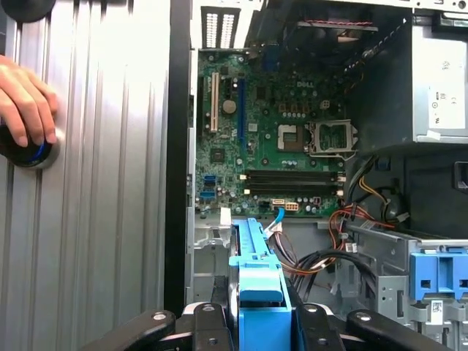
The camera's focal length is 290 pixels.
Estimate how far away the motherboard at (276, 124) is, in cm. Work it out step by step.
True size ≈ 22.1 cm
Edges: (273, 213), (279, 68)
Size in pixels = sqrt((279 - 273)^2 + (213 - 68)^2) = 145 px
Depth = focal length * true size / size in pixels = 290 * 22.1 / 145 = 44.2 cm
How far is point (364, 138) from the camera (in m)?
0.405
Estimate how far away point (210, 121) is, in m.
0.424
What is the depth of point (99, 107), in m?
0.433
